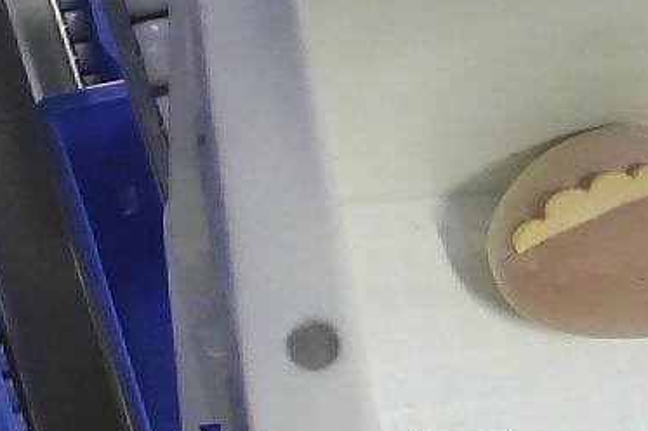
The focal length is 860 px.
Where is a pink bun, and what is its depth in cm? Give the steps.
Location: (617, 233)
Endpoints: (615, 124), (615, 338)
Apparent span = 338 - 124 = 214 px
Real span: about 7.7 cm
Distance from the camera = focal length * real span / apparent span = 860 * 7.7 / 214 = 30.9 cm
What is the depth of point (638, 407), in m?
0.33
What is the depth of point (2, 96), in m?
0.38
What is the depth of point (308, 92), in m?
0.10
